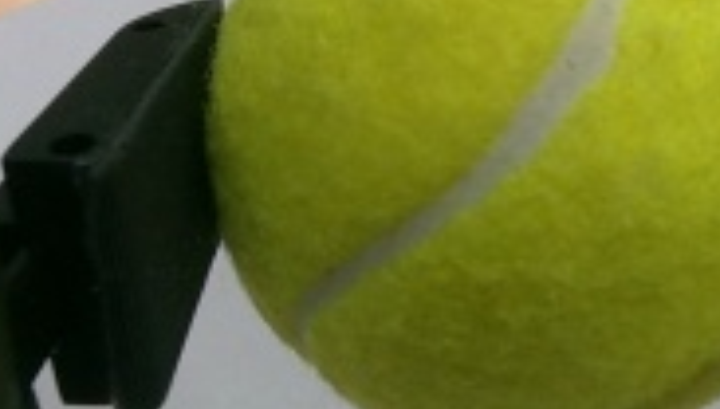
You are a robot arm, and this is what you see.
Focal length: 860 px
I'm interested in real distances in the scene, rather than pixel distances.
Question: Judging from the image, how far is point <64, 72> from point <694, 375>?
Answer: 0.298m

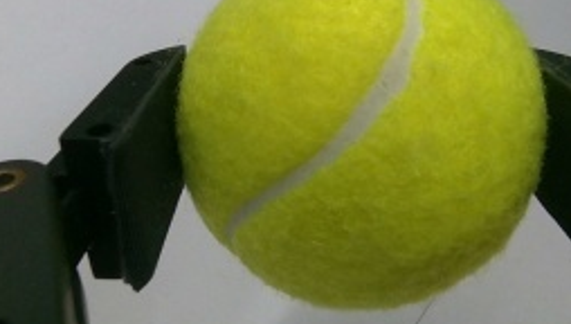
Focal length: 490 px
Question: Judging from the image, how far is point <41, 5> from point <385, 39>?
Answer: 0.276m

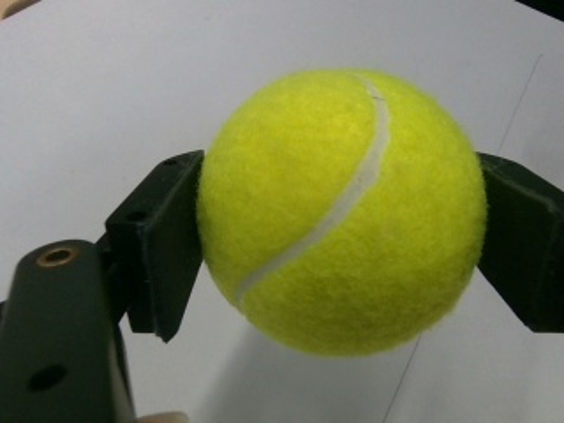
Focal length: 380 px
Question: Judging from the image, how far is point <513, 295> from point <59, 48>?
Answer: 0.275m

